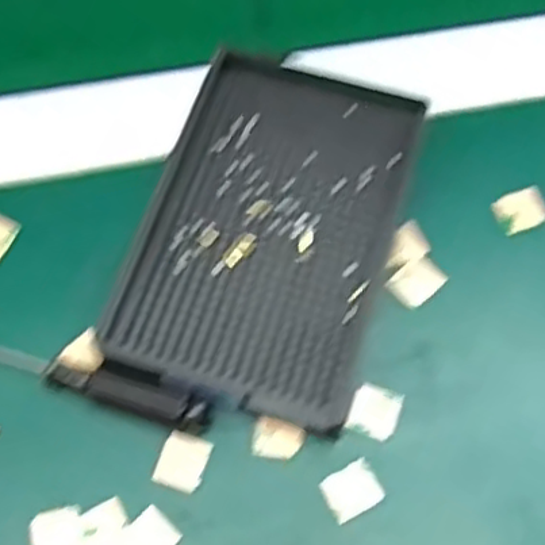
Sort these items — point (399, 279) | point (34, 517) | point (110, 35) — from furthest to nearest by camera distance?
point (110, 35) → point (399, 279) → point (34, 517)

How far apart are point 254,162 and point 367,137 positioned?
4.6 centimetres

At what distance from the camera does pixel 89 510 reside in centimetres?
28.8

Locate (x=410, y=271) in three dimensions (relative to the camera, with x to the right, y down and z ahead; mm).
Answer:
(53, -1, 326)

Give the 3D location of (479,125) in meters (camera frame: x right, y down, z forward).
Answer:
(0.085, -0.061, 0.349)

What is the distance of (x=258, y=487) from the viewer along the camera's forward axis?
0.967ft

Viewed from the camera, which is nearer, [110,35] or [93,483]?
[93,483]

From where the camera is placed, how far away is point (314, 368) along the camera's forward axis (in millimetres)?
299

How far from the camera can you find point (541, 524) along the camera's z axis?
292 mm

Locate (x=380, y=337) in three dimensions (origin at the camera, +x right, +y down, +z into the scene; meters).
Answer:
(0.040, 0.024, 0.315)

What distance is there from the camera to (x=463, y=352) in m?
0.32

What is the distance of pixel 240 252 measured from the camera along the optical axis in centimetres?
31.3

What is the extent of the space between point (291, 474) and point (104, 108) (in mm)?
174

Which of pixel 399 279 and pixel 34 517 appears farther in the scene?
pixel 399 279

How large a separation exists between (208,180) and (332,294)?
6.5 cm

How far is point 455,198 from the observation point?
338 millimetres

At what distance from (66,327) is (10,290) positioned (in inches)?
1.16

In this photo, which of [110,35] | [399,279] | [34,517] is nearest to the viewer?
[34,517]

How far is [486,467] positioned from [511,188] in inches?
4.41

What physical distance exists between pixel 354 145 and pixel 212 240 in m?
0.07

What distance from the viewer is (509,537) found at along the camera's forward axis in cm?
29.1

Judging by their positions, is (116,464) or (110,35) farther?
(110,35)

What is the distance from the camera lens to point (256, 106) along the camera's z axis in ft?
1.11
